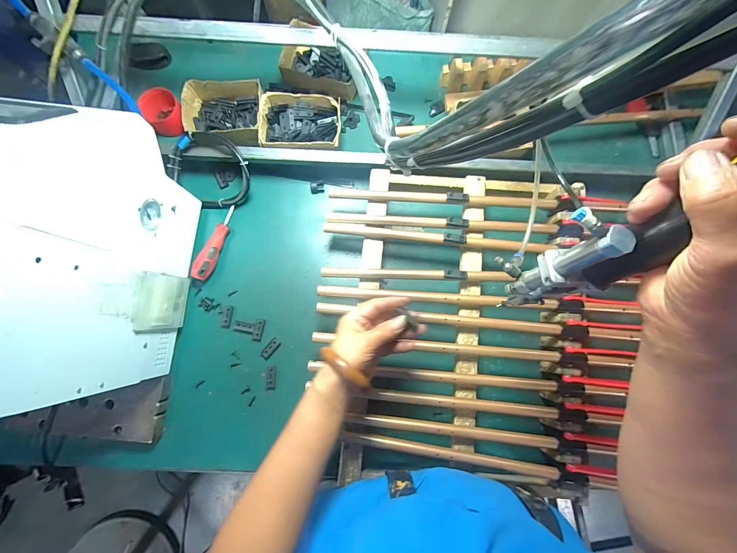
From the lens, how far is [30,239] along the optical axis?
0.954 feet

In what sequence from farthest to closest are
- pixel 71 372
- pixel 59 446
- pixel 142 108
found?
pixel 142 108 > pixel 59 446 > pixel 71 372

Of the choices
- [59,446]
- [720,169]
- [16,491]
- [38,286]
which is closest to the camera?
[720,169]

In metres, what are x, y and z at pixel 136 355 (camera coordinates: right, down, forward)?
(-0.322, 0.110, 0.438)

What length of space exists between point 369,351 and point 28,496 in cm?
190.1

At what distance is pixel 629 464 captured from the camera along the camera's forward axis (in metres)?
0.265

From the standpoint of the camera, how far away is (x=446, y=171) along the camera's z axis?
1.792 ft

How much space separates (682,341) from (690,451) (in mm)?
94

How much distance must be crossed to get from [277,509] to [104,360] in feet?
0.891

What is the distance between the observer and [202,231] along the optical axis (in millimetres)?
571

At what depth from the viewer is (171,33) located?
0.464m

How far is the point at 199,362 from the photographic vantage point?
543 mm

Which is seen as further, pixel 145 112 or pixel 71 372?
pixel 145 112

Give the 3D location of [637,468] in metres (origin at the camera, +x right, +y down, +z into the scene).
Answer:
(0.219, 0.157, 0.257)

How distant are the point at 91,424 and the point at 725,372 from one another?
0.753m

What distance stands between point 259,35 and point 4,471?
2004 millimetres

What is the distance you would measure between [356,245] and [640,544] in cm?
48.4

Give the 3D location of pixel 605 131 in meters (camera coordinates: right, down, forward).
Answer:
(0.465, -0.284, 0.617)

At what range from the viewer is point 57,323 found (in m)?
0.318

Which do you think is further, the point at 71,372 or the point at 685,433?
the point at 71,372

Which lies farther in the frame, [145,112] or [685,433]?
[145,112]

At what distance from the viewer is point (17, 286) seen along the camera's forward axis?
0.276m

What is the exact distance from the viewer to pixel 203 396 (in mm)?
535
